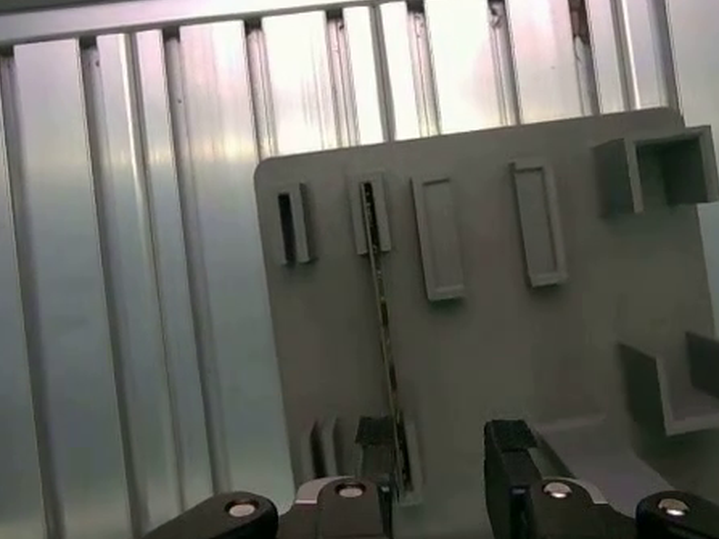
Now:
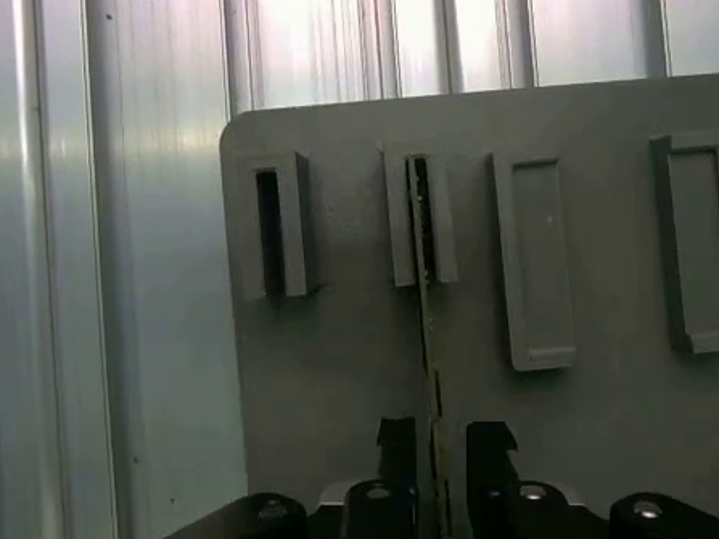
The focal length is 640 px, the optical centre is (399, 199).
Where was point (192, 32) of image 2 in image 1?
[232, 109]
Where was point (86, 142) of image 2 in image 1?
[173, 177]
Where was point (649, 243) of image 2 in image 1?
[507, 223]
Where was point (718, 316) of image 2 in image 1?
[547, 264]
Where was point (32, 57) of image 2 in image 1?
[138, 127]
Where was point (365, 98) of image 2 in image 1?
[338, 144]
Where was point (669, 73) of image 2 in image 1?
[520, 120]
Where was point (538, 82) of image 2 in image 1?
[440, 130]
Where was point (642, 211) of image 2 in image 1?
[502, 204]
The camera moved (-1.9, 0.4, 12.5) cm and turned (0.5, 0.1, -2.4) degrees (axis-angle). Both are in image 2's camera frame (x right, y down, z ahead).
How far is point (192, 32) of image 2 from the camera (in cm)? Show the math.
Match in image 1: (232, 109)
Lens distortion: small
With the camera's turn undone = (232, 109) rotated by (-0.5, -0.1, 2.4) degrees = (235, 108)
Parallax in y = 108 - 32 = 76 px
Pixels from centre = 108 - 199 = -91 px
Depth = (focal length * move down - pixels from centre * move ahead) / parallax = (640 * 0.4 - (-91) * 12.5) / 76 = (256 - (-1137.5)) / 76 = 1393.5 / 76 = 18.3 cm
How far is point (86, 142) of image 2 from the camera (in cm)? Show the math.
Match in image 1: (173, 177)
Lens distortion: small
With the camera's turn undone = (173, 177) rotated by (-0.5, -0.1, 2.4) degrees = (173, 173)
Parallax in x = 173 - 86 = 87 px
Pixels from centre = 173 - 399 = -226 px
Depth = (focal length * move right - pixels from centre * move ahead) / parallax = (640 * (-1.9) - (-226) * 12.5) / 87 = (-1216 - (-2825)) / 87 = 1609 / 87 = 18.5 cm
